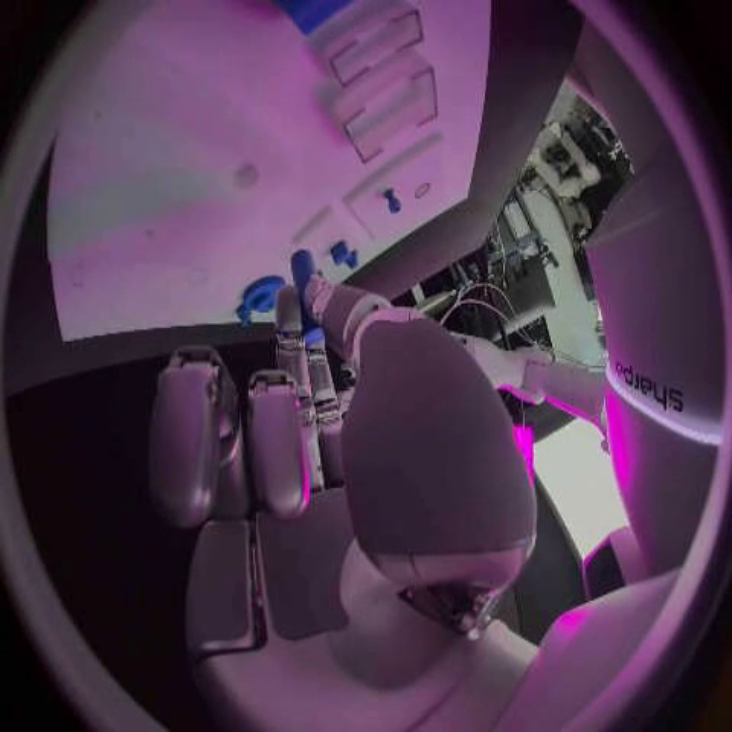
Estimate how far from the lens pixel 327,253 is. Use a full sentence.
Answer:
In this image, the depth of pixel 327,253 is roughly 25.4 cm.
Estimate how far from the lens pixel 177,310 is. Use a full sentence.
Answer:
In this image, the depth of pixel 177,310 is roughly 17.8 cm.
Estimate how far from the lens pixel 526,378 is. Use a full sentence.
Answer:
In this image, the depth of pixel 526,378 is roughly 42.2 cm.
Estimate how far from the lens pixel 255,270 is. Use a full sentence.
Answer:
In this image, the depth of pixel 255,270 is roughly 21.1 cm.
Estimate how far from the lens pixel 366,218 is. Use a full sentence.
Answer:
In this image, the depth of pixel 366,218 is roughly 22.5 cm.
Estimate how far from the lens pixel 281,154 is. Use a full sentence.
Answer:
In this image, the depth of pixel 281,154 is roughly 10.9 cm.
